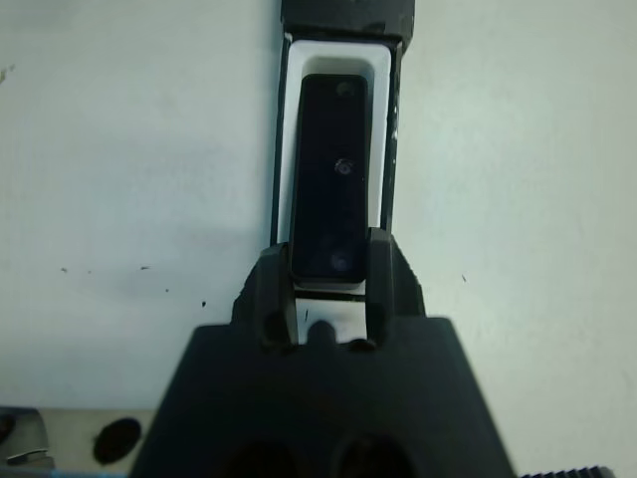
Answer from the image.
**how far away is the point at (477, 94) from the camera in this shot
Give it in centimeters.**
Roughly 14.3 cm

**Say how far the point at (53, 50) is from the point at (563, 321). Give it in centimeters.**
Roughly 27.9 cm

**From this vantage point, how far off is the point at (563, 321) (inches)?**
Roughly 5.7 in

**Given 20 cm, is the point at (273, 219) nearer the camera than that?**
Yes

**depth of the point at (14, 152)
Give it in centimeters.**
Roughly 13.2 cm

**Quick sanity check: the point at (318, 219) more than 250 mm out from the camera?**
No

